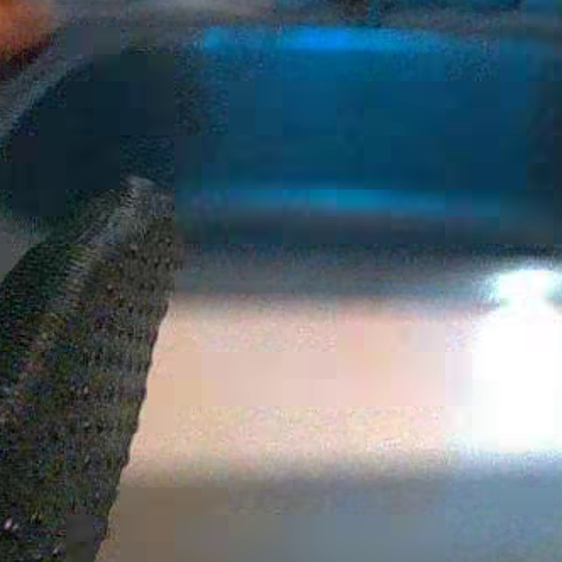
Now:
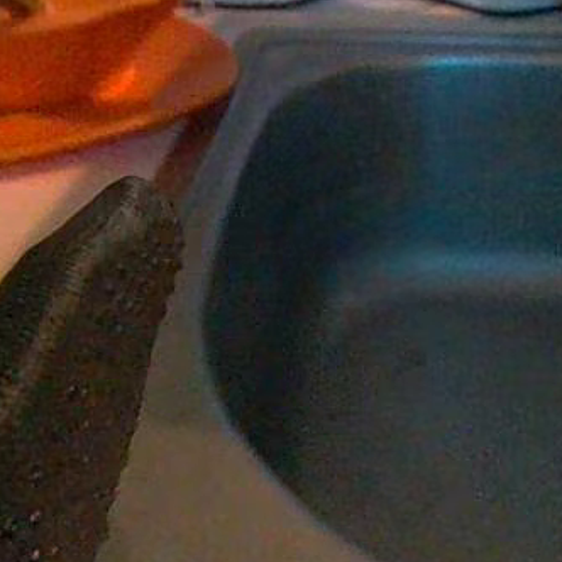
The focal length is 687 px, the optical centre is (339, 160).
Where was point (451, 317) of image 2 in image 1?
[236, 232]
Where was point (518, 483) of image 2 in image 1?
hidden
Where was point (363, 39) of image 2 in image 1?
[164, 18]
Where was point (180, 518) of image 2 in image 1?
out of view
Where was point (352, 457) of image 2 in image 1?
hidden
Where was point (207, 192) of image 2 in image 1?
[8, 103]
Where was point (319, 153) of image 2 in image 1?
[122, 99]
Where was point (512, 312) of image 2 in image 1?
[284, 228]
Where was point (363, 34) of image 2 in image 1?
[166, 14]
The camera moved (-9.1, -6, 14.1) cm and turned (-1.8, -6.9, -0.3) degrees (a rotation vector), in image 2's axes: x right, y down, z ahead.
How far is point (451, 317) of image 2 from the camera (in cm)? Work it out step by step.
In image 1: (236, 232)
Lens distortion: small
Without the rotation = (236, 232) rotated by (1.8, 6.9, 0.3) degrees = (319, 209)
Shift in x = 319 - 451 = -132 px
Pixels from centre = 319 - 339 = -20 px
Depth = (focal length × move right - pixels from centre × move ahead) / shift = (687 × (-9.1) - (-20) × 14.1) / (-132) = (-6251.7 - (-282)) / (-132) = -5969.7 / (-132) = 45.2 cm
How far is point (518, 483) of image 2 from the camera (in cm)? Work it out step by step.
In image 1: hidden, so can't triangulate
Depth by eye ≈ 35.4 cm
